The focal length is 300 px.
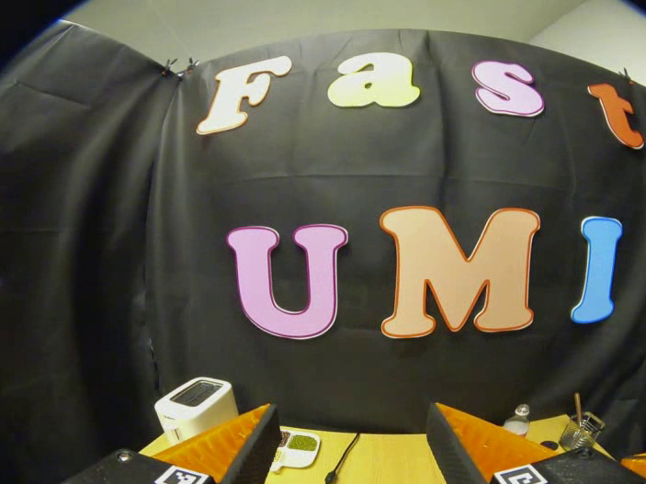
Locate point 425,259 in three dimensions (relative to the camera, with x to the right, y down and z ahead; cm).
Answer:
(21.1, 3.8, 57.6)

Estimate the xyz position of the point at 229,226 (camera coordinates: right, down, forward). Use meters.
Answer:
(-0.239, -0.049, 0.724)

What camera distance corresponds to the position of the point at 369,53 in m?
0.70

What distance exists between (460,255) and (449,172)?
210 mm

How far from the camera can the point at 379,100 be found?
65.5cm

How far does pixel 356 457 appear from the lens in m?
0.49

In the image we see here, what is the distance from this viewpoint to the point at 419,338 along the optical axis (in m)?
0.58

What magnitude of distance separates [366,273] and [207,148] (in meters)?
0.61

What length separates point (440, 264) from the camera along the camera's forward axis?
0.57m

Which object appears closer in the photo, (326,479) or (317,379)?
(326,479)

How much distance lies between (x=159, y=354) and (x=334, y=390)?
0.55 m

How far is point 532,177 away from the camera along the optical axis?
0.53 metres

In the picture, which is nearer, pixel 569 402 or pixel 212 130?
pixel 569 402

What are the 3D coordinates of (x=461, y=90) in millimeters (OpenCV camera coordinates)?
(335, -456, 599)

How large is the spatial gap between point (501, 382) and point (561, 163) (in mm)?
618

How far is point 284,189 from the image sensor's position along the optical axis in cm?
68.6

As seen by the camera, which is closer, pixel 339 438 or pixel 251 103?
pixel 339 438

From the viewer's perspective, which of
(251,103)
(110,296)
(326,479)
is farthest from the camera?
(251,103)

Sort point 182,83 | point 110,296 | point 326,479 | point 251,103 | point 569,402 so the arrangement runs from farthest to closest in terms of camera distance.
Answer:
point 182,83
point 251,103
point 110,296
point 569,402
point 326,479

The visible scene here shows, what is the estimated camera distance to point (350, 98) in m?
0.68

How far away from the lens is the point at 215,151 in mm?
777

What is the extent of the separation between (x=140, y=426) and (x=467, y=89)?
146.4 cm

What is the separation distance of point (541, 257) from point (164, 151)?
1113 mm
